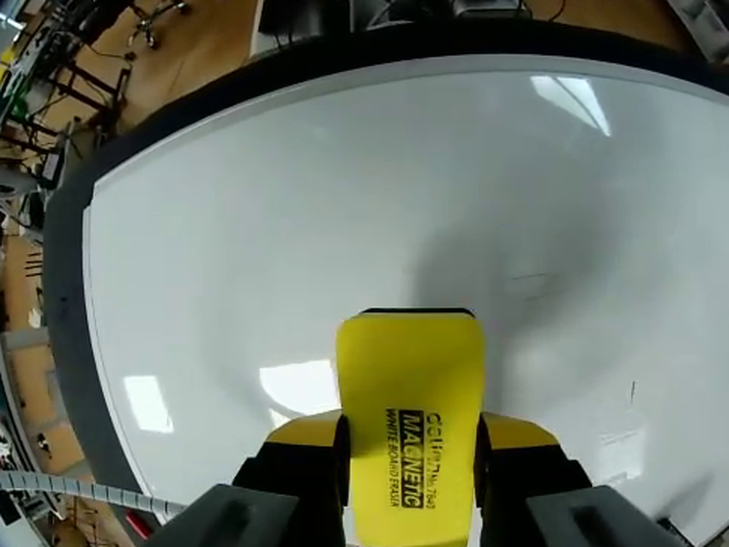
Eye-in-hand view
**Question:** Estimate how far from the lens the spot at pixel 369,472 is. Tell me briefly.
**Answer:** Around 9.3 centimetres.

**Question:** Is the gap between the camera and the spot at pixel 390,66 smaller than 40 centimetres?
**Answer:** Yes.

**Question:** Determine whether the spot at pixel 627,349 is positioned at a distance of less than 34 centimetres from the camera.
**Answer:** Yes.

